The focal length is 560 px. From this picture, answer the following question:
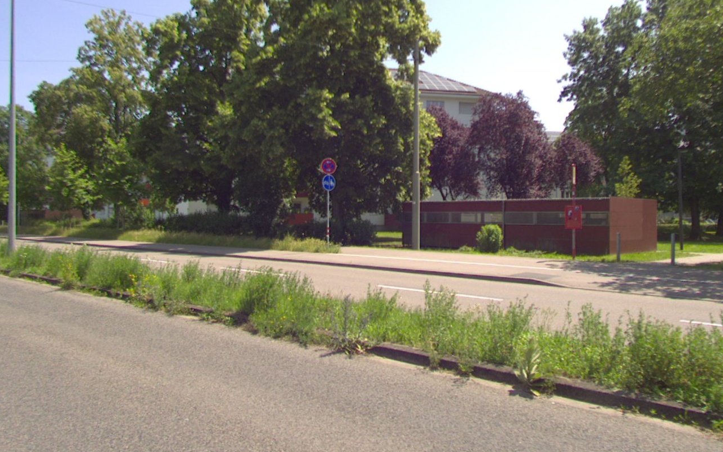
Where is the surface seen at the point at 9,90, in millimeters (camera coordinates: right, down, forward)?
(-9738, -3663, 15812)

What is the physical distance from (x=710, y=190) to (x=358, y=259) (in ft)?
123

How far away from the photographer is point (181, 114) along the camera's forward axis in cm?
3772

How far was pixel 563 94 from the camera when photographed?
51374mm

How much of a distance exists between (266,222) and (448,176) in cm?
1456

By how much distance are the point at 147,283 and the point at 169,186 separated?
93.0 ft

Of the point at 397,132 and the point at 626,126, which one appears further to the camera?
the point at 626,126

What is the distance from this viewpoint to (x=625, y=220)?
22264 millimetres

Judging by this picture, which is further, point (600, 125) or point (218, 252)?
point (600, 125)

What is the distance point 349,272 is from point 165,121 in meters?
26.3

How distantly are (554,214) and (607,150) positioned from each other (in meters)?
32.7

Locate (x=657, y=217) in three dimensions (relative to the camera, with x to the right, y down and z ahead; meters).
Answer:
(13.08, -0.36, 24.51)

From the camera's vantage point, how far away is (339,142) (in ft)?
97.4

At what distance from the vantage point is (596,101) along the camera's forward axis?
5272cm

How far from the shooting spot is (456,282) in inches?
550

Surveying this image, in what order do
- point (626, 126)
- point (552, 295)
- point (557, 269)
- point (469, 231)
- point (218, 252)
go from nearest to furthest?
point (552, 295) < point (557, 269) < point (218, 252) < point (469, 231) < point (626, 126)

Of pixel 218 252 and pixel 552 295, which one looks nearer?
pixel 552 295

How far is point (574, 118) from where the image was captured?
59.7 m

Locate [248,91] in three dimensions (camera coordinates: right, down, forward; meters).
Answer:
(-5.46, -6.34, 27.24)

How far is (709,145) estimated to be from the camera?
147 feet

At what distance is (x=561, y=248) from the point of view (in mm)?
22792

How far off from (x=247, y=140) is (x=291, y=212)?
6541mm

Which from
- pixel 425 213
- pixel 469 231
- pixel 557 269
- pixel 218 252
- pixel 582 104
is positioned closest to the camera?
pixel 557 269
